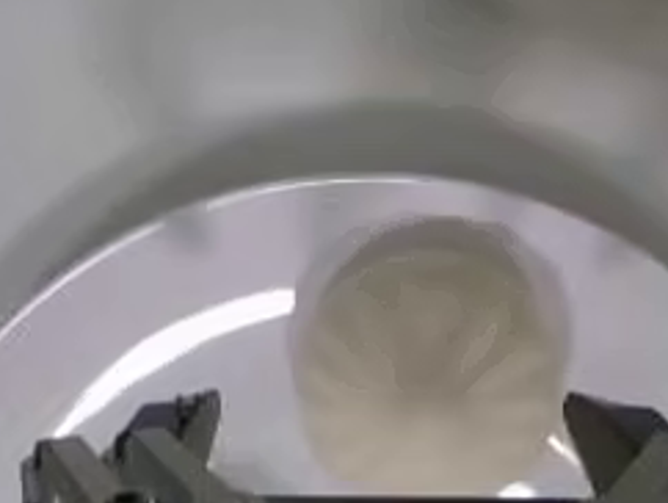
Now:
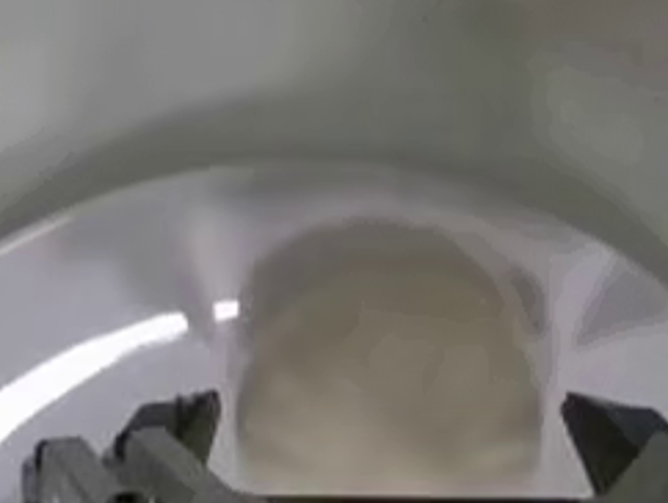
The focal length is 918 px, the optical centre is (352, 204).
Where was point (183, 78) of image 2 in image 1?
[247, 101]
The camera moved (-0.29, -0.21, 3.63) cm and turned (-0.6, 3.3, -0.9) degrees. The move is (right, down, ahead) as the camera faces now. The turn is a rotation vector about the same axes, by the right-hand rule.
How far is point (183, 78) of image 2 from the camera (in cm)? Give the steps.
In image 1: (247, 101)
Lens distortion: small
Without the rotation = (247, 101) rotated by (0.6, -3.3, 0.9) degrees = (195, 88)
Parallax in x = 195 - 183 = 12 px
Pixels from centre = 195 - 352 = -157 px
Depth = (focal length * move right - pixels from centre * move ahead) / parallax = (918 * (-0.29) - (-157) * 3.63) / 12 = (-266.22 - (-569.91)) / 12 = 303.69 / 12 = 25.3 cm
